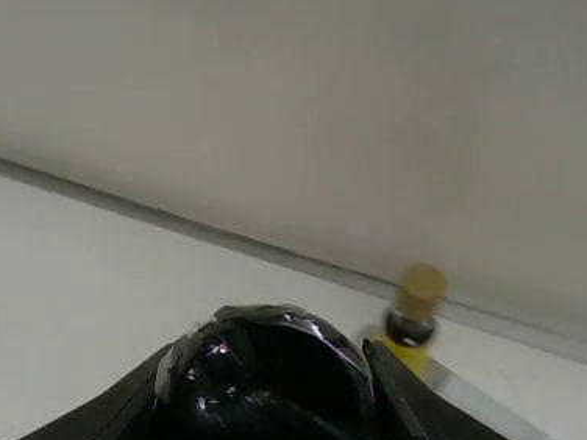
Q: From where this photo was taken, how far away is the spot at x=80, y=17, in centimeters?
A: 49.1 cm.
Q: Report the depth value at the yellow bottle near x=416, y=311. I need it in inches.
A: I'd estimate 14.8 in.
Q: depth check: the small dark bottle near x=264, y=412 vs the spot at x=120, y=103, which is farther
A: The farther one is the spot at x=120, y=103.
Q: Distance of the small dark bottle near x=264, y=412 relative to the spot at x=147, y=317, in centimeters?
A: Just about 44.4 cm.
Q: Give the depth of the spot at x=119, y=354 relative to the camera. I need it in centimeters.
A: Approximately 50.5 cm.
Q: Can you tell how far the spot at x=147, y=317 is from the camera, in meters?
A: About 0.532 m from the camera.
